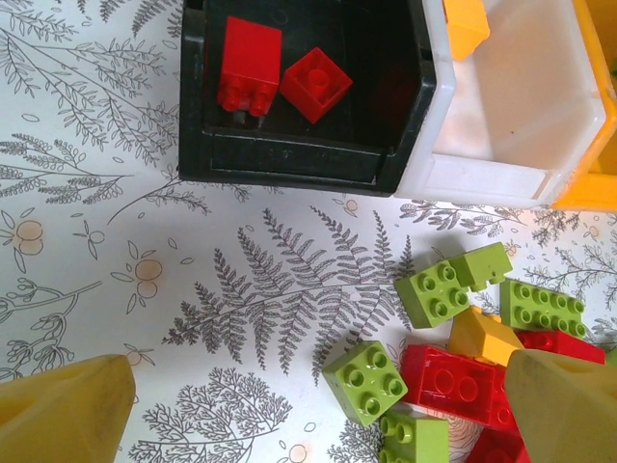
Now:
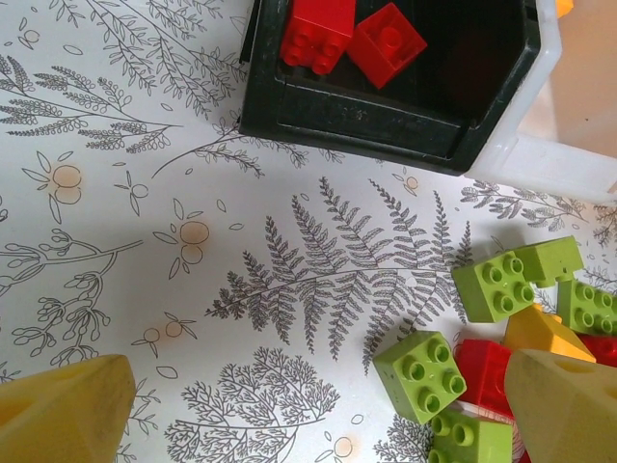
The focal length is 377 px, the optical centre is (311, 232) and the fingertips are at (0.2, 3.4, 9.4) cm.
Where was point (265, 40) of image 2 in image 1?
[189, 102]
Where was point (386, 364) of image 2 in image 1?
[330, 374]
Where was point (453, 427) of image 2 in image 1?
[396, 427]
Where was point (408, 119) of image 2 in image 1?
[331, 152]
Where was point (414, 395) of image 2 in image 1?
[356, 401]
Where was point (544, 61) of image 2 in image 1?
[442, 94]
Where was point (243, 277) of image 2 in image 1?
[195, 306]
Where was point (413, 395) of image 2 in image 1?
[355, 401]
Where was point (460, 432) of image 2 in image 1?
[401, 431]
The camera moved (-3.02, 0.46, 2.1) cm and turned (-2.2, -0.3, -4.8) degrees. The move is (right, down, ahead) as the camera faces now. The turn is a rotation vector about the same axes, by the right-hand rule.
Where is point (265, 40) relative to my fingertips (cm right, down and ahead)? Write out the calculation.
In image 1: (189, 102)
Lens distortion: small
With the camera's turn undone = (189, 102) rotated by (2.2, 0.3, 4.8) degrees = (201, 76)
Disparity in x = 201 - 265 = -64 px
Pixels from centre = 201 - 311 = -110 px
Depth = (focal length * move right - pixels from centre * move ahead) / disparity = (377 * (-3.02) - (-110) * 2.1) / (-64) = (-1138.54 - (-231)) / (-64) = -907.54 / (-64) = 14.2 cm
Right of the camera = (x - centre x) * depth / focal length = (265 - 311) * 14.2 / 377 = -1.7 cm
Down from the camera = (y - centre y) * depth / focal length = (40 - 232) * 14.2 / 377 = -7.2 cm
Offset = (right, down, depth) - fingertips = (-1.7, -7.2, 14.2) - (0.2, 3.4, 9.4) = (-1.9, -10.6, 4.8) cm
If I closed now, would that point be between the fingertips? no
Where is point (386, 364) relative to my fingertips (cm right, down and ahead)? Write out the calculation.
In image 1: (330, 374)
Lens distortion: small
With the camera's turn undone = (330, 374) rotated by (2.2, 0.3, 4.8) degrees = (321, 359)
Disparity in x = 321 - 386 = -65 px
Pixels from centre = 321 - 311 = 10 px
Depth = (focal length * move right - pixels from centre * move ahead) / disparity = (377 * (-3.02) - 10 * 2.1) / (-65) = (-1138.54 - 21) / (-65) = -1159.54 / (-65) = 17.8 cm
Right of the camera = (x - centre x) * depth / focal length = (386 - 311) * 17.8 / 377 = 3.5 cm
Down from the camera = (y - centre y) * depth / focal length = (364 - 232) * 17.8 / 377 = 6.2 cm
Offset = (right, down, depth) - fingertips = (3.5, 6.2, 17.8) - (0.2, 3.4, 9.4) = (3.3, 2.8, 8.4) cm
If I closed now, would that point be between the fingertips? no
